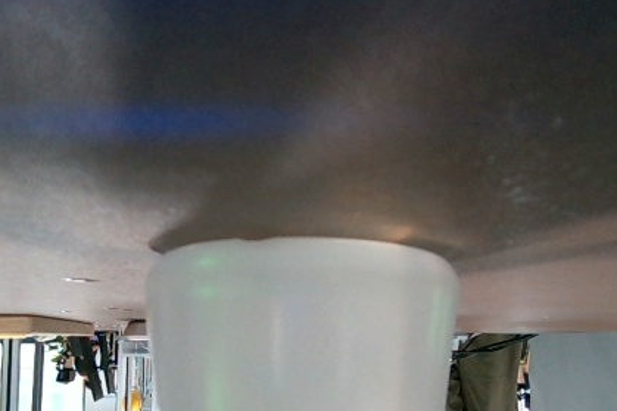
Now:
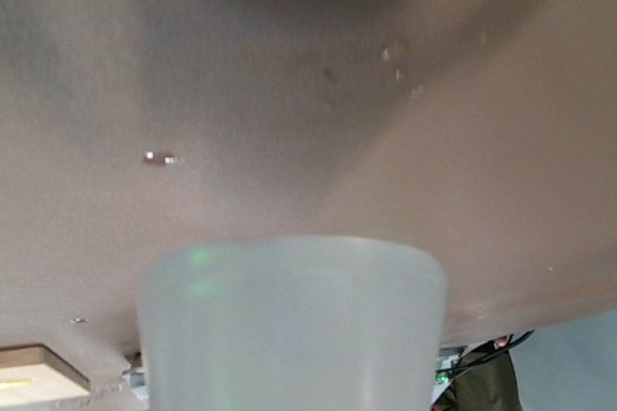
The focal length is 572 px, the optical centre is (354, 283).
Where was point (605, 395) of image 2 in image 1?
[613, 392]
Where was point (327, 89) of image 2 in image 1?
hidden
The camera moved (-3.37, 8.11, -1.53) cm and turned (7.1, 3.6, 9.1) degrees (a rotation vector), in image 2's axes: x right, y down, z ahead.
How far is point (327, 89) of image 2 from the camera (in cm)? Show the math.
Same point in image 1: hidden, so can't triangulate
Depth ≈ 17.0 cm
